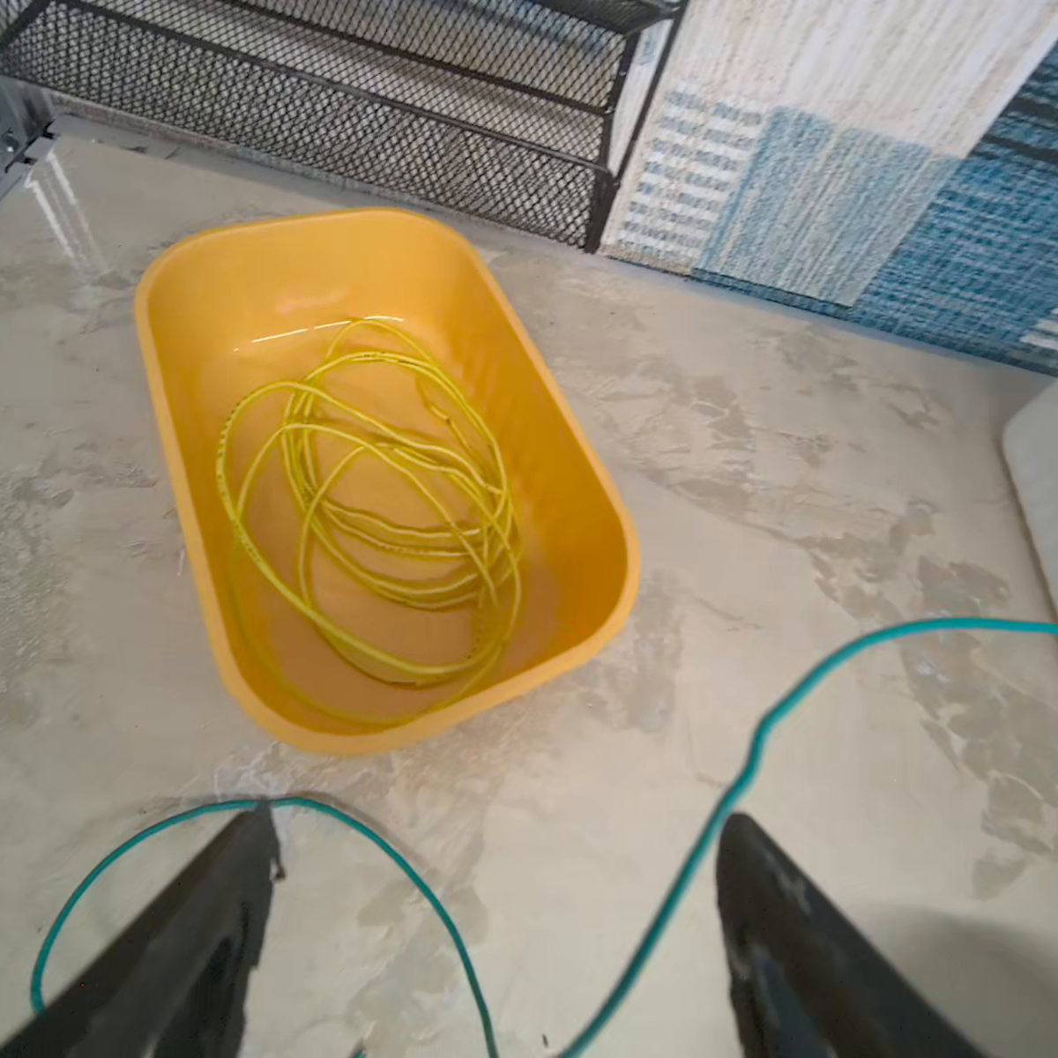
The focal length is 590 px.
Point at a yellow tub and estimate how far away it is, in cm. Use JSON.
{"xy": [243, 299], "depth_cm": 31.1}
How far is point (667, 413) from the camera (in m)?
0.371
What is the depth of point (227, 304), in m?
0.306
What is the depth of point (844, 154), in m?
0.391
